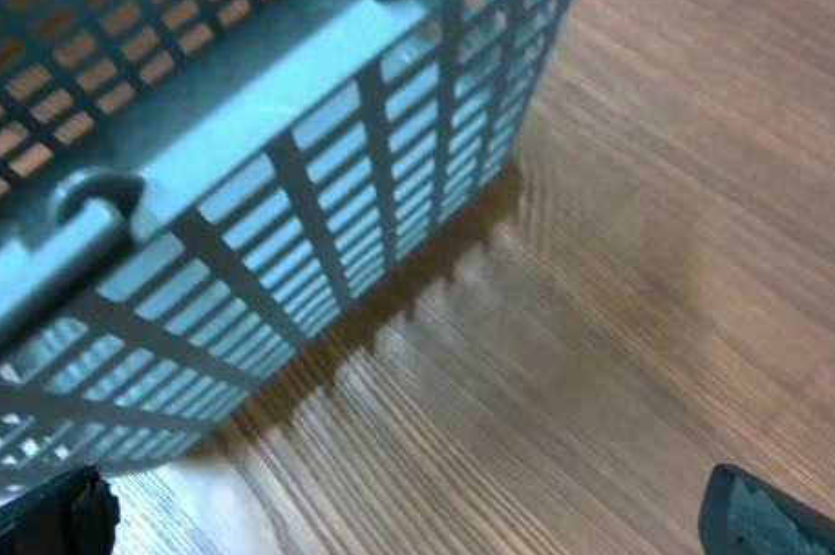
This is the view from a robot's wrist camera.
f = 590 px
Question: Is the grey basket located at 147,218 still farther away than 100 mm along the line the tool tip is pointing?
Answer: no

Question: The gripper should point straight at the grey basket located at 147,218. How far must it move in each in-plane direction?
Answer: left by 58 mm / up by 28 mm

